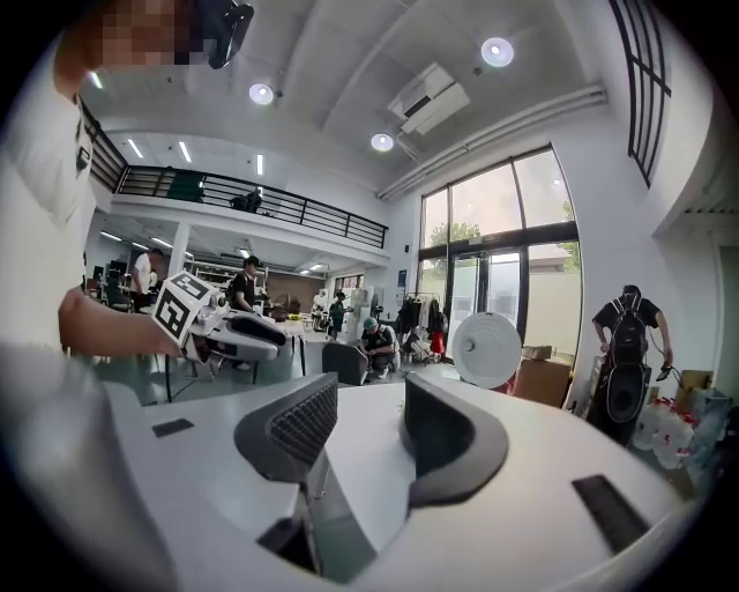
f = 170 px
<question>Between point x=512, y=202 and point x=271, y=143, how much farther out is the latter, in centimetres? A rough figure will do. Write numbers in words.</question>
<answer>forty-three centimetres</answer>
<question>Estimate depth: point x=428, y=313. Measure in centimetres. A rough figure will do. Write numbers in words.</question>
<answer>three hundred seventy-three centimetres</answer>
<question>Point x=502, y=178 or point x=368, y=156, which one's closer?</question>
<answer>point x=502, y=178</answer>
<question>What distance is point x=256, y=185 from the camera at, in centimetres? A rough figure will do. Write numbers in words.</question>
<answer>three hundred forty-four centimetres</answer>
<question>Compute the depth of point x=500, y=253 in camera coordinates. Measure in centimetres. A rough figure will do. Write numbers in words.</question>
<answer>three hundred four centimetres</answer>
